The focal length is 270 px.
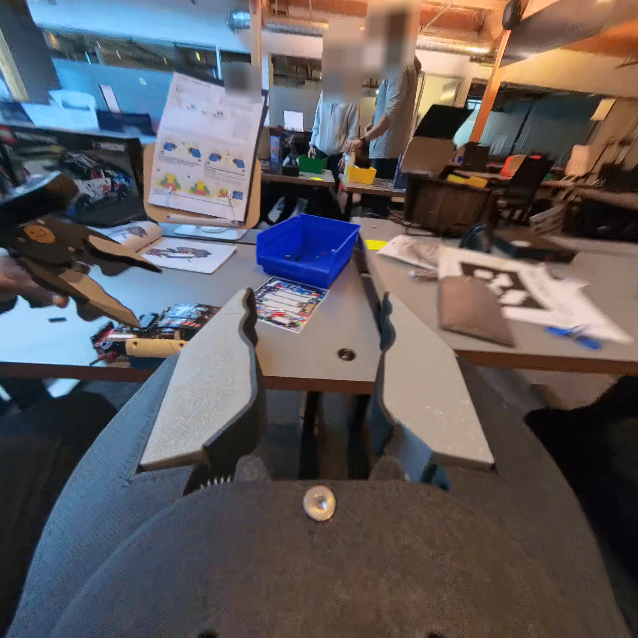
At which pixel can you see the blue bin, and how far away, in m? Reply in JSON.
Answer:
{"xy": [307, 248], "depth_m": 0.911}

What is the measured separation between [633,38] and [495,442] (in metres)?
8.62

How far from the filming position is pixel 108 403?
529mm

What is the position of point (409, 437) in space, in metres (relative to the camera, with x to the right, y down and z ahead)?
(0.022, 0.029, 0.066)

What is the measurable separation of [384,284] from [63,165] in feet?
3.36

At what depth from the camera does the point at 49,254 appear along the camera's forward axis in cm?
31.0

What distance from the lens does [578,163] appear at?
4.49 metres

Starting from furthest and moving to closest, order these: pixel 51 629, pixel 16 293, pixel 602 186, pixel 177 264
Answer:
pixel 602 186
pixel 177 264
pixel 16 293
pixel 51 629

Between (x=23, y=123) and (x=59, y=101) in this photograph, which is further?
(x=59, y=101)

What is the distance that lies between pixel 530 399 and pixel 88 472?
175.7 centimetres

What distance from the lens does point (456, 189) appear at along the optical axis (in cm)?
95.1

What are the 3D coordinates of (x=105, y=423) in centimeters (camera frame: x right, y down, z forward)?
(-38.9, 18.9, 48.7)

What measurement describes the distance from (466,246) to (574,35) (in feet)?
20.11

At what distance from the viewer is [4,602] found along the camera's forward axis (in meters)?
0.28

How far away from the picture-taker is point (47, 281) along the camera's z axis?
0.988 ft

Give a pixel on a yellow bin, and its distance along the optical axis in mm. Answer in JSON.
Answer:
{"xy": [361, 174], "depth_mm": 2090}

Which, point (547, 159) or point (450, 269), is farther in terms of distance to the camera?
point (547, 159)

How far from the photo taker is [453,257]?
627 millimetres

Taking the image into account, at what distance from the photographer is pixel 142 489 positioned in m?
0.06
